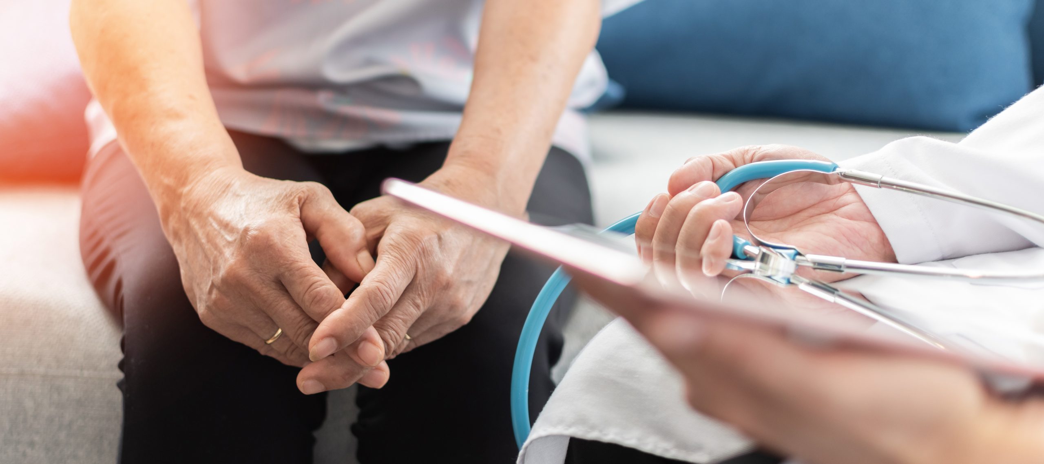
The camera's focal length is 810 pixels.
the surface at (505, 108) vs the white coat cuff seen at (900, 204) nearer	the white coat cuff seen at (900, 204)
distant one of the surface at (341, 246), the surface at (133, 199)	the surface at (133, 199)
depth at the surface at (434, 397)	23.9 inches
